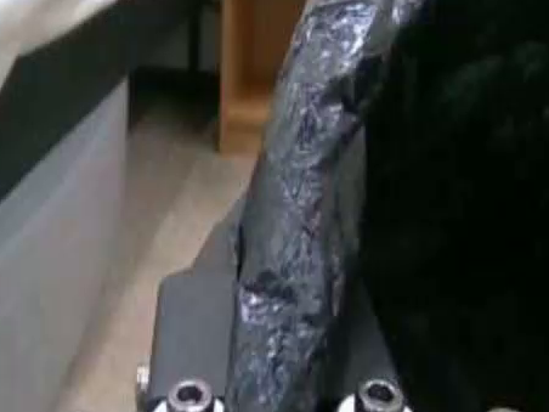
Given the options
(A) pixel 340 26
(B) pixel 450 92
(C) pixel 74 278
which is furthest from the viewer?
(C) pixel 74 278

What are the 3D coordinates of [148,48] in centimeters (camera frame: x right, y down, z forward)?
(-20.9, -19.5, 97.7)

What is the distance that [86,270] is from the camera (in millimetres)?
706

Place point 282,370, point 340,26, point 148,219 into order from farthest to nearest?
point 148,219 > point 340,26 > point 282,370

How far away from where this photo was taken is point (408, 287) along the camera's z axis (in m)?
0.208

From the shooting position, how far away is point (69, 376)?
665 millimetres

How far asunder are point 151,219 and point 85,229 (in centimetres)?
28.3

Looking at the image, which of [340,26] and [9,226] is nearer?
[340,26]

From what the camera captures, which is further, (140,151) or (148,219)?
(140,151)

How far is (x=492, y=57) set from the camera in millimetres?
174

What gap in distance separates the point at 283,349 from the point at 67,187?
1.938 ft

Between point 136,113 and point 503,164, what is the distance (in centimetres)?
125.5

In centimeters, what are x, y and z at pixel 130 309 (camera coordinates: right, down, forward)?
(-19.4, 10.4, 78.2)

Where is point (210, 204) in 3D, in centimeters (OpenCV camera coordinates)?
(-11.4, -0.1, 104.6)

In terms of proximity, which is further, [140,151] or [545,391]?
[140,151]

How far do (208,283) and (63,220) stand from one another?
1.823ft

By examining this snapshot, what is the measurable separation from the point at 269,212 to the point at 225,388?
2.5 centimetres

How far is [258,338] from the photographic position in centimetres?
9.8

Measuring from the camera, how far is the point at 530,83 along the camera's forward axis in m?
0.183

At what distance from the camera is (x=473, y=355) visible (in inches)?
8.81

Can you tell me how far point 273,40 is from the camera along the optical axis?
57.17 inches

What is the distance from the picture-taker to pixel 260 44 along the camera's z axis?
57.43 inches

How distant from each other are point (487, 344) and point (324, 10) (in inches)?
5.51
